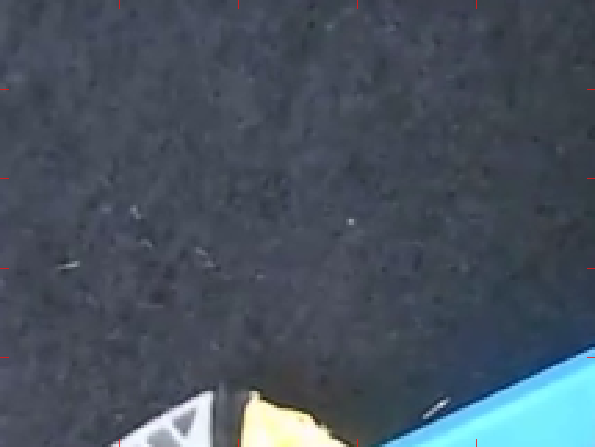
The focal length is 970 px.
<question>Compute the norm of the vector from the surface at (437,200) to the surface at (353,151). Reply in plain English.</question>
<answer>A straight line from the surface at (437,200) to the surface at (353,151) would be 1.3 cm long.</answer>
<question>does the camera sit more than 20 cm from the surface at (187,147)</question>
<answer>no</answer>
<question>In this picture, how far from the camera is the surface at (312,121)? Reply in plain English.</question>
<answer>The estimated depth of the surface at (312,121) from the camera is 13.0 cm.</answer>
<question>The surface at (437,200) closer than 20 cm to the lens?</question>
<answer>yes</answer>
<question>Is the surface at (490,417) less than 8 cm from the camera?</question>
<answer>no</answer>
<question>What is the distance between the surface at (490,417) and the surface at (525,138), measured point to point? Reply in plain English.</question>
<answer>distance from the surface at (490,417) to the surface at (525,138) is roughly 3.8 cm</answer>
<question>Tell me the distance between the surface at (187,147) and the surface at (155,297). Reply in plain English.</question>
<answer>Measured point to point, the surface at (187,147) and the surface at (155,297) are 2.0 cm apart.</answer>
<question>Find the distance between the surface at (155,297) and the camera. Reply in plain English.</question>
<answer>The range from the camera to the surface at (155,297) is 12.8 cm.</answer>
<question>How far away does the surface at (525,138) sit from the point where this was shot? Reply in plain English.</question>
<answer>The camera is separated from the surface at (525,138) by 13.4 cm.</answer>
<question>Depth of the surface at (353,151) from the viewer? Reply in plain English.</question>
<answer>The distance between the lens and the surface at (353,151) is 13.1 cm.</answer>
